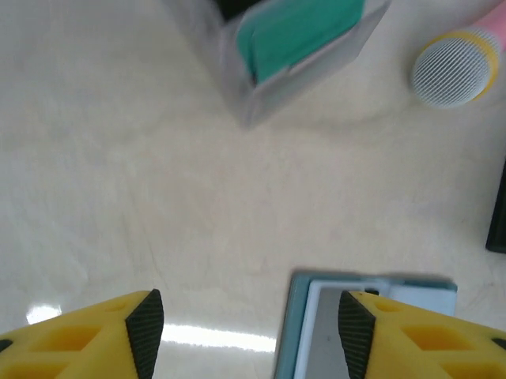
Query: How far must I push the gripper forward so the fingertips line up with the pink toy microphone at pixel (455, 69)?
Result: 15.1 centimeters
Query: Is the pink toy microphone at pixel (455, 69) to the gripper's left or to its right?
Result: Right
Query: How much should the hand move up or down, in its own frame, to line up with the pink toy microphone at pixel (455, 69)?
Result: 5.5 centimeters up
